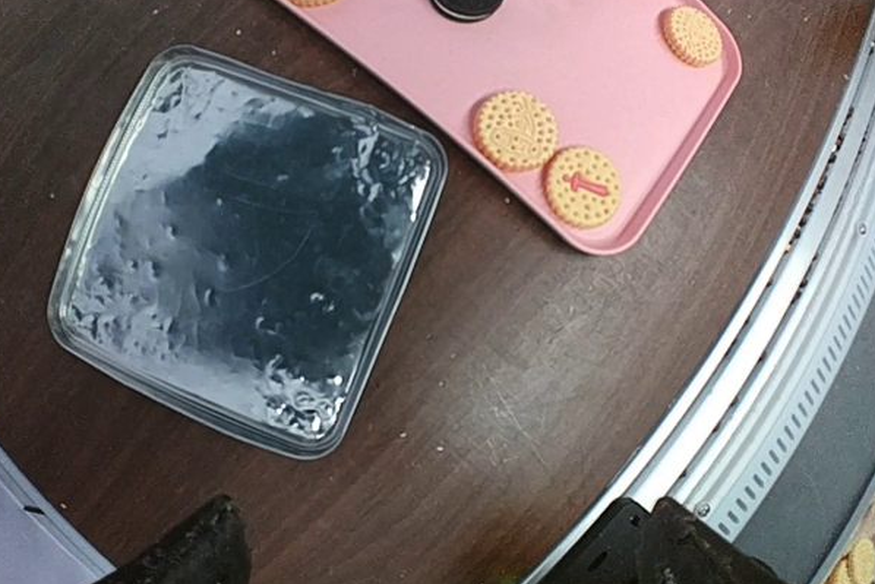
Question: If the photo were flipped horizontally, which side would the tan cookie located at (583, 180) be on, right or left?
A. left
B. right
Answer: A

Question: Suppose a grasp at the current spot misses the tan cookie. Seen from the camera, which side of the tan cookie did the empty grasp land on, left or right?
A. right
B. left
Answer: B

